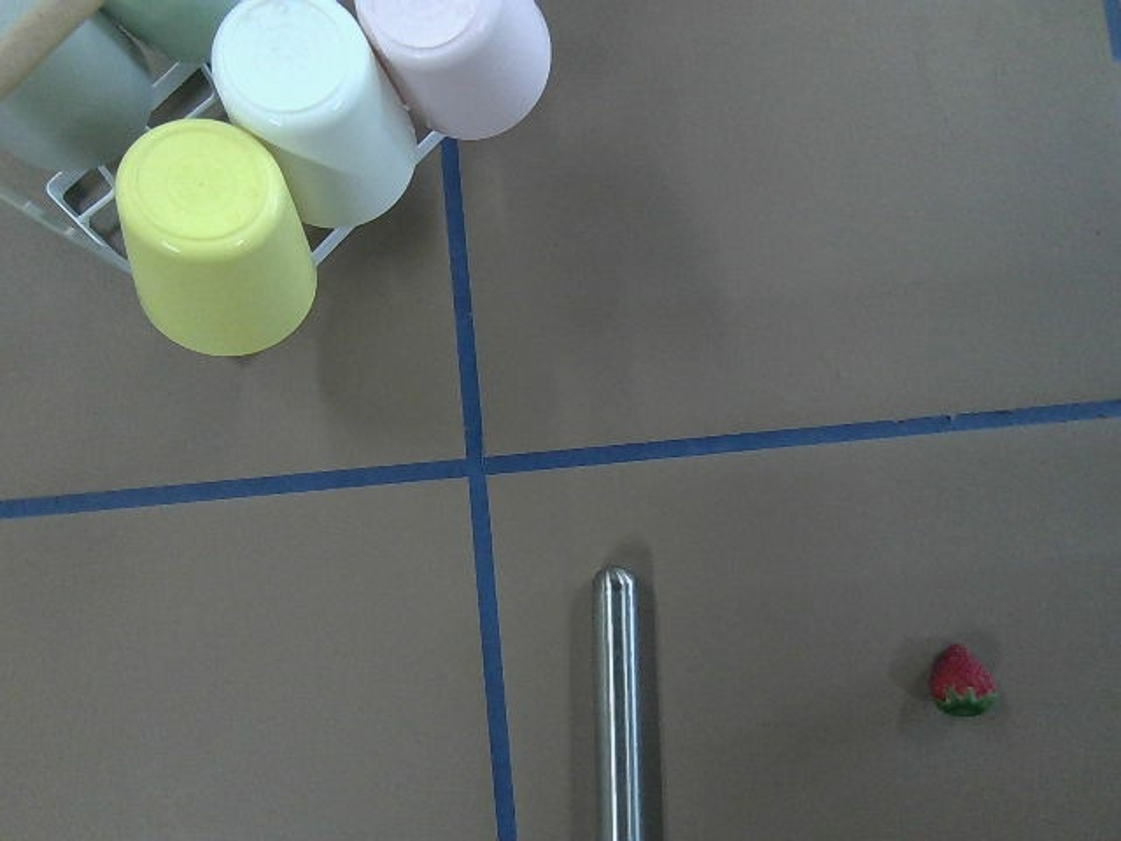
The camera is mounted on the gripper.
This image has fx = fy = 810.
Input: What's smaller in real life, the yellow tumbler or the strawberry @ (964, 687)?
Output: the strawberry
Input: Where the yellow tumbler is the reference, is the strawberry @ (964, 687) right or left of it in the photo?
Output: right
